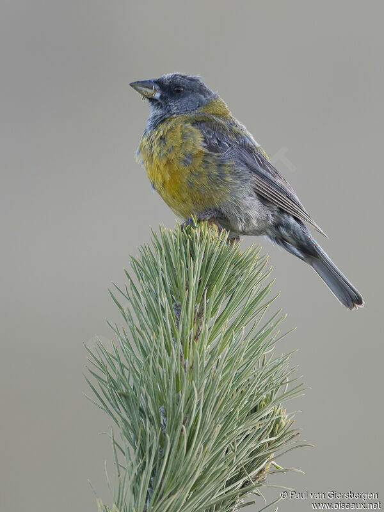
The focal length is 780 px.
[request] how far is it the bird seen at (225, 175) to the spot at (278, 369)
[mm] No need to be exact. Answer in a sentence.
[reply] I get 147 mm.
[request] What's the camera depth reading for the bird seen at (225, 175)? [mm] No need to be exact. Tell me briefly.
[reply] Roughly 360 mm.
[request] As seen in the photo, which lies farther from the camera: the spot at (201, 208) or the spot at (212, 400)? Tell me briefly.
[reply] The spot at (201, 208), I'd say.
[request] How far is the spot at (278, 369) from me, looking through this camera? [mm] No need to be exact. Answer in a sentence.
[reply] That's 231 mm.
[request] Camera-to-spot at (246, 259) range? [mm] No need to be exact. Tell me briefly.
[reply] Approximately 251 mm.
